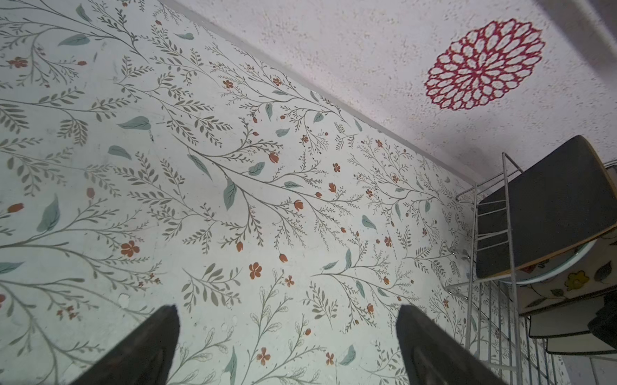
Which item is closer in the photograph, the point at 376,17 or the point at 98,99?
the point at 98,99

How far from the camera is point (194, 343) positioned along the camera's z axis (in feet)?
0.714

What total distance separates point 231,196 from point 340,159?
20.7 cm

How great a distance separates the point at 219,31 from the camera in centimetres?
39.1

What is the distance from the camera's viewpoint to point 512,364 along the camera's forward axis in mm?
457

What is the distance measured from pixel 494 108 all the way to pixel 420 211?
26.1 centimetres

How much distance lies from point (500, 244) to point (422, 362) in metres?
0.438

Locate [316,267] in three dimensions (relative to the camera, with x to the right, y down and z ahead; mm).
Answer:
(8, 92, 316)

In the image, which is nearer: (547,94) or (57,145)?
(57,145)

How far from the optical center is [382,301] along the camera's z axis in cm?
35.6

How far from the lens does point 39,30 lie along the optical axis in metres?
0.231

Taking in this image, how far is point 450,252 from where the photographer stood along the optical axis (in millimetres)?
489

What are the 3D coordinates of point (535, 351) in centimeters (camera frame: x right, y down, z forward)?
(44.0, 28.9, 51.5)

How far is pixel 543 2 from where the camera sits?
366 millimetres

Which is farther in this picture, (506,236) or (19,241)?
(506,236)

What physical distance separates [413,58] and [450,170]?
0.313 metres

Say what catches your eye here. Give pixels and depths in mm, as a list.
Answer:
- bare floral tabletop [226,158]: 300 mm

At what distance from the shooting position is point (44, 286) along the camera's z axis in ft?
0.572
